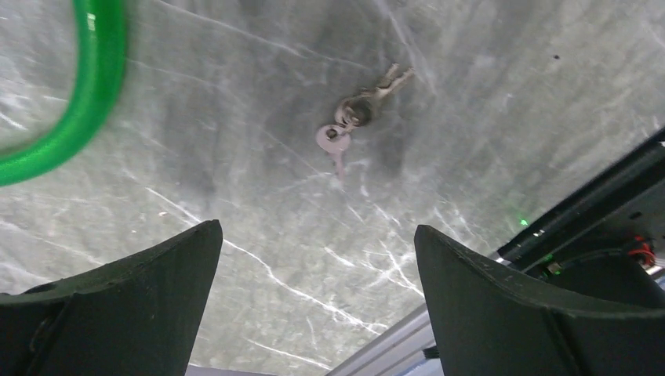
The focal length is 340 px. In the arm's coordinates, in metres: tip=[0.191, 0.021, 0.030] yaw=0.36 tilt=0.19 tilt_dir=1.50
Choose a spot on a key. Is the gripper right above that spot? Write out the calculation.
Key: at (333, 140)
Where the gripper would land: (315, 190)
Error right in the picture: about 0.009 m
Error up in the picture: about 0.029 m
Picture right, in the arm's axes = (cos(yaw), sin(yaw)) = (cos(0.36), sin(0.36)) = (0.936, 0.352)
Picture up, in the arm's axes = (-sin(yaw), cos(yaw)) = (-0.352, 0.936)
Move = error right * picture right + error up * picture up = 0.009 * (0.936, 0.352) + 0.029 * (-0.352, 0.936) = (-0.002, 0.030) m
New position = tip + move = (0.191, 0.021) + (-0.002, 0.030) = (0.189, 0.051) m
Length of the move = sqrt((-0.002)^2 + 0.030^2) = 0.030 m
Lined up (within 0.02 m)? 0.030 >= 0.02, so no
